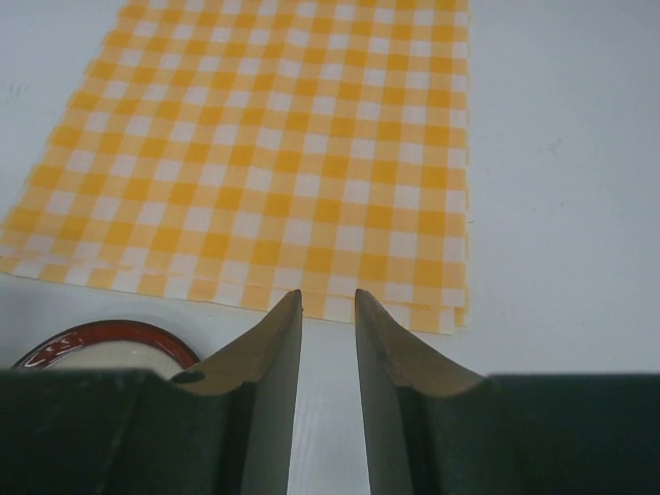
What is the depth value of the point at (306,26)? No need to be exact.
50 cm
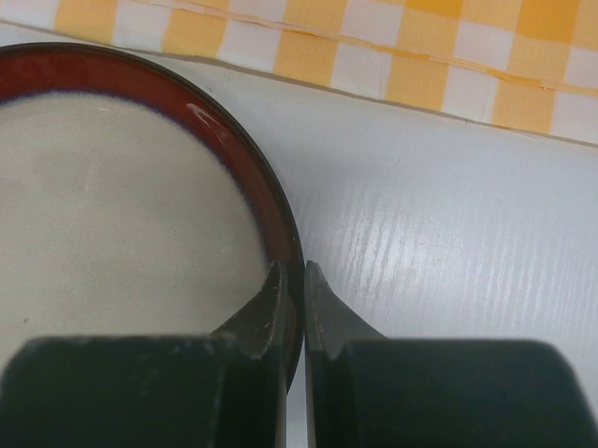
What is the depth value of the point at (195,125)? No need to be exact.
16 cm
